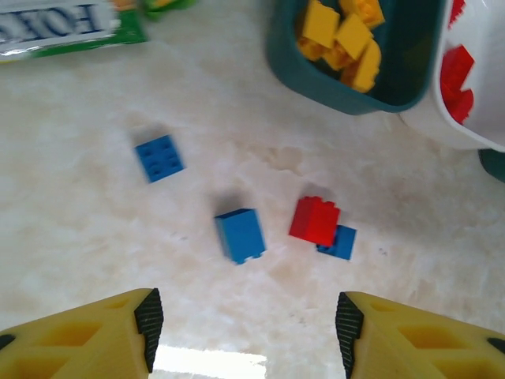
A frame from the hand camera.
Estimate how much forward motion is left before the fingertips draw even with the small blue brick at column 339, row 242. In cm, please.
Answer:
about 18.1 cm
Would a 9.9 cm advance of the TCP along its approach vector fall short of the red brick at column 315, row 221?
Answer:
yes
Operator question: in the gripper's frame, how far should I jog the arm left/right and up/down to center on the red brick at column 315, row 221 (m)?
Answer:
0.061 m right / 0.080 m down
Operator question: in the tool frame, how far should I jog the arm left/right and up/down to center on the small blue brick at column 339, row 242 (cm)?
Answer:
8.8 cm right / 10.5 cm down
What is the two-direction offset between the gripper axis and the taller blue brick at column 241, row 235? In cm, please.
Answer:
0.7 cm left / 7.8 cm down
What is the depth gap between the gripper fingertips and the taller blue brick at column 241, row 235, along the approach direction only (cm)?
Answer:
about 15.3 cm
